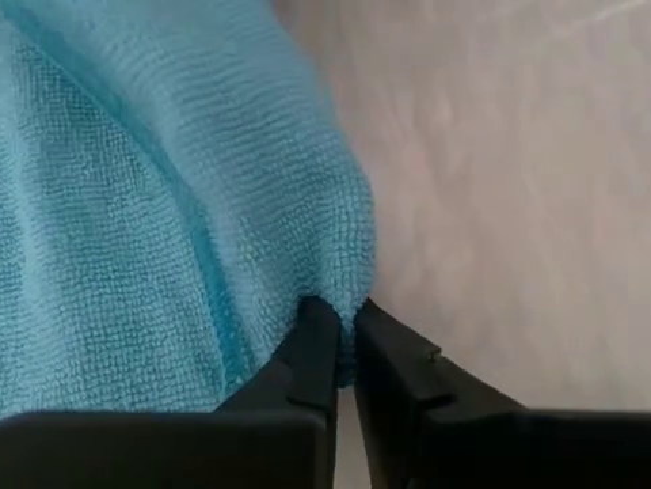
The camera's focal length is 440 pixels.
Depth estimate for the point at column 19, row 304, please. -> 4.6 inches.
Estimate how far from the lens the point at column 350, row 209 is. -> 4.3 inches.
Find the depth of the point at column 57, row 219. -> 4.6 inches.
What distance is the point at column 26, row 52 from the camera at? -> 5.1 inches.
